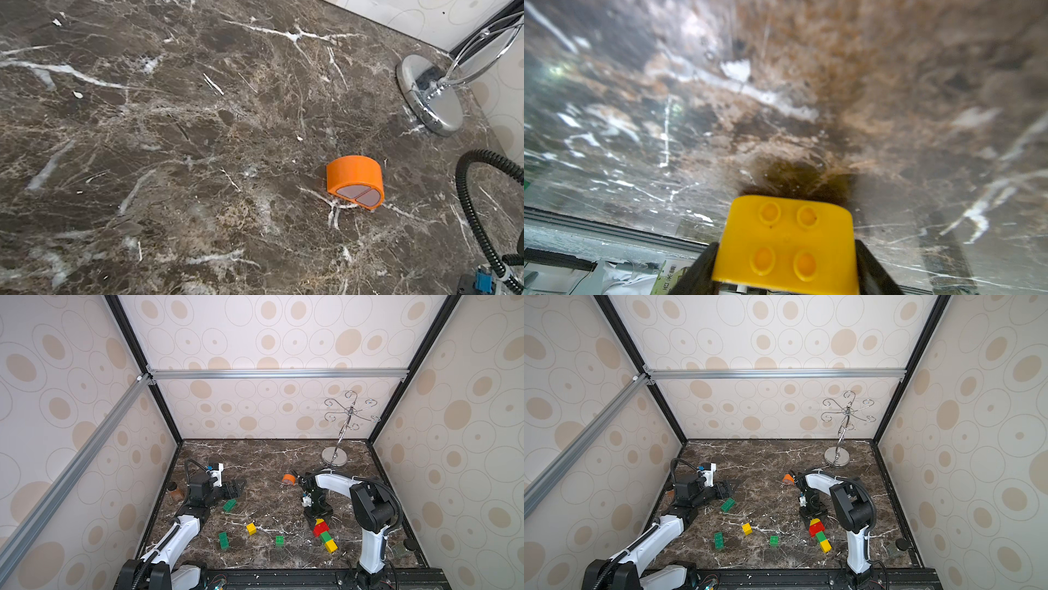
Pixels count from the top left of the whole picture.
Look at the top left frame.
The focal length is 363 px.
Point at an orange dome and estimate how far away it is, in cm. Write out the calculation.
Position in the image: (353, 182)
Edge pixels: (327, 183), (383, 183)
Size in the image = 383 − 327 = 56 px
Real size ≈ 5.8 cm
Depth = focal length × real size / size in the image = 363 × 5.8 / 56 = 37.6 cm
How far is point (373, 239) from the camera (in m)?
0.385
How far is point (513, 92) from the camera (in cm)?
79.5
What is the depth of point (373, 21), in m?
0.652
